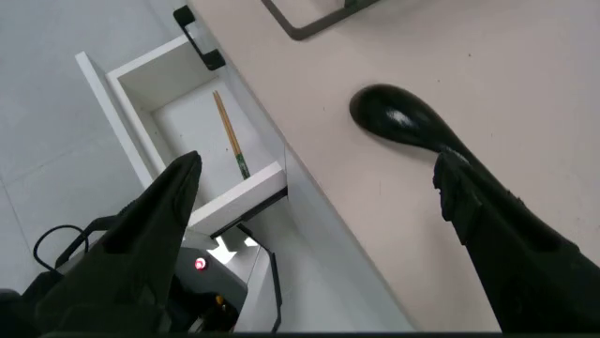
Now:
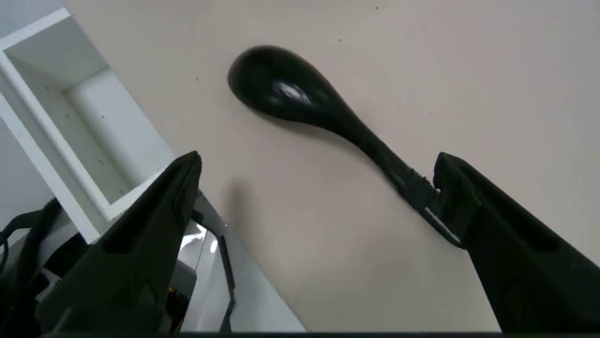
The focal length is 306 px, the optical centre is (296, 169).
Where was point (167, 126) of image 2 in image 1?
[296, 142]
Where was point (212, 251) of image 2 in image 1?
[264, 266]
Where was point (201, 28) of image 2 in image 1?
[321, 68]
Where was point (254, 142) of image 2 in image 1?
[364, 158]
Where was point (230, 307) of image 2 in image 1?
[276, 324]
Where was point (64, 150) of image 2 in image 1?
[157, 162]
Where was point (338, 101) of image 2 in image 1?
[441, 129]
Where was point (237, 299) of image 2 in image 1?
[282, 316]
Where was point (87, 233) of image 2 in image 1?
hidden
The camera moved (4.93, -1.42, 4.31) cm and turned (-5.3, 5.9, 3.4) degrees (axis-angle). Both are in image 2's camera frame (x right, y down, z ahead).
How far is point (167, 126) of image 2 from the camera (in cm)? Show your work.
Same point in image 1: (296, 142)
Lens distortion: small
With the camera's turn undone = (296, 142) rotated by (5.3, -5.9, -3.4) degrees = (262, 114)
Shift in x = 262 − 167 = 95 px
Pixels from centre = 262 − 296 = -34 px
Depth = (focal length × move right − pixels from centre × move ahead) / shift = (306 × 4.93 − (-34) × 4.31) / 95 = (1508.58 − (-146.54)) / 95 = 1655.12 / 95 = 17.4 cm
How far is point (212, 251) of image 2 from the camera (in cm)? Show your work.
Same point in image 1: (264, 266)
Lens distortion: small
With the camera's turn undone = (264, 266) rotated by (5.3, -5.9, -3.4) degrees = (238, 239)
Shift in x = 238 − 212 = 26 px
Pixels from centre = 238 − 296 = -58 px
Depth = (focal length × move right − pixels from centre × move ahead) / shift = (306 × 4.93 − (-58) × 4.31) / 26 = (1508.58 − (-249.98)) / 26 = 1758.56 / 26 = 67.6 cm
